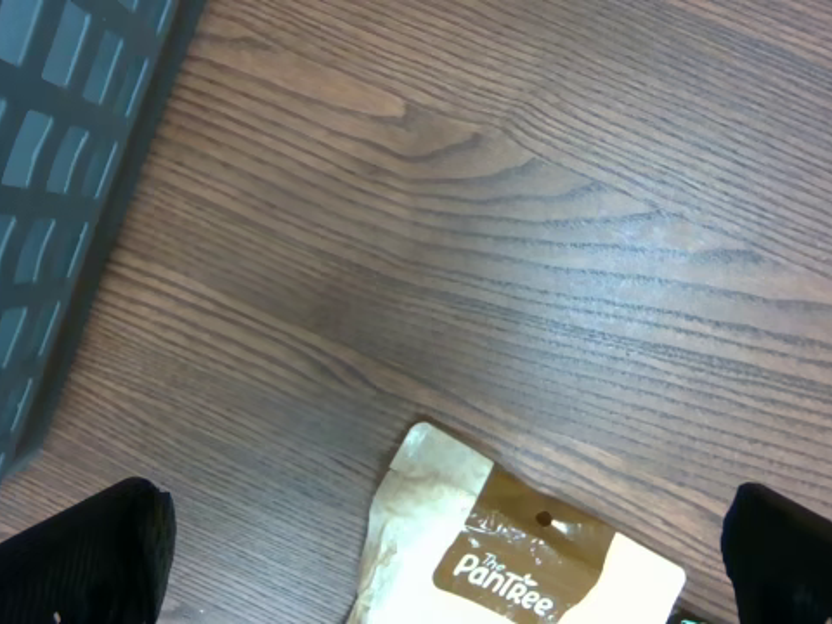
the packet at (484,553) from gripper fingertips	0.186 m
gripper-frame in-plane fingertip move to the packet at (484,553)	right: 0.023 m, down: 0.144 m
